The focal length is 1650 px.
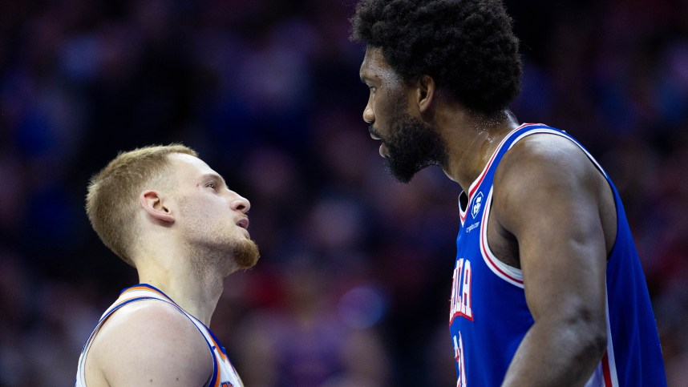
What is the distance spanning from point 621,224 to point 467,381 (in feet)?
3.10

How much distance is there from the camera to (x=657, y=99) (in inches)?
707

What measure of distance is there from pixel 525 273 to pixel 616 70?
553 inches

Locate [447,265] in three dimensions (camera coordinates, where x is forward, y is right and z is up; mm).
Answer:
(16094, 1006, -704)

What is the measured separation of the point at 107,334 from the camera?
6.41m

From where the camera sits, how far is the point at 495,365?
5.65m

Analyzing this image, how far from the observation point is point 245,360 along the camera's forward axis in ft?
48.3

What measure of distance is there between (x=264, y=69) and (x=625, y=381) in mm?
13812

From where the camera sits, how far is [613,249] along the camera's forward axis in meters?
5.35

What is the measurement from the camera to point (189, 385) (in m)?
6.10

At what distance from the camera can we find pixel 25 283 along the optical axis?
16281 millimetres

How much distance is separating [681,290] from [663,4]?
6.08m

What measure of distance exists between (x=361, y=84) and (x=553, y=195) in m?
14.0

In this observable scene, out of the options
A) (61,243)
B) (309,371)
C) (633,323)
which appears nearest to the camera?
(633,323)

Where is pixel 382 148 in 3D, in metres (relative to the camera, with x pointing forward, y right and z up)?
(6.94, 0.16, 0.19)

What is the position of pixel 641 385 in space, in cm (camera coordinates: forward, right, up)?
(552, 100, -64)

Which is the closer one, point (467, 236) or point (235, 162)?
point (467, 236)

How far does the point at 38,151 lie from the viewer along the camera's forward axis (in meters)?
17.5

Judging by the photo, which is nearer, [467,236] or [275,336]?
[467,236]

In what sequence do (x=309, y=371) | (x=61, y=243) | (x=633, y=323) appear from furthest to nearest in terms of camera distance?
1. (x=61, y=243)
2. (x=309, y=371)
3. (x=633, y=323)

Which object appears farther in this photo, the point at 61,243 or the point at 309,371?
the point at 61,243

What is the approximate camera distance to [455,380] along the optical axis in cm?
1484

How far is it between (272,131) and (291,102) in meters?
0.51
